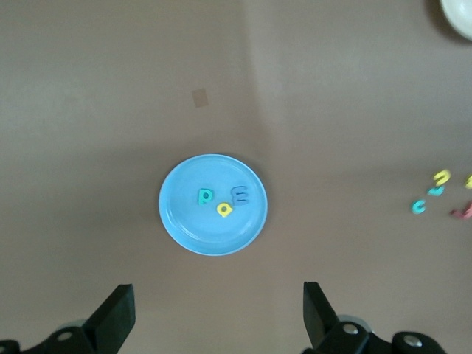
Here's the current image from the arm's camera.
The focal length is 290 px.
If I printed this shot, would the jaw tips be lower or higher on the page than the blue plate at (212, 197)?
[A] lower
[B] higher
A
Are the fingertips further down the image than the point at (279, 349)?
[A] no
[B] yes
A
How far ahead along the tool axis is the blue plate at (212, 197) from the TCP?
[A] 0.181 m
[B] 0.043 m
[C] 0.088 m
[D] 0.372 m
D
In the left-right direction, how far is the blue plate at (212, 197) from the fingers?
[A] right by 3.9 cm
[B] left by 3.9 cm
B
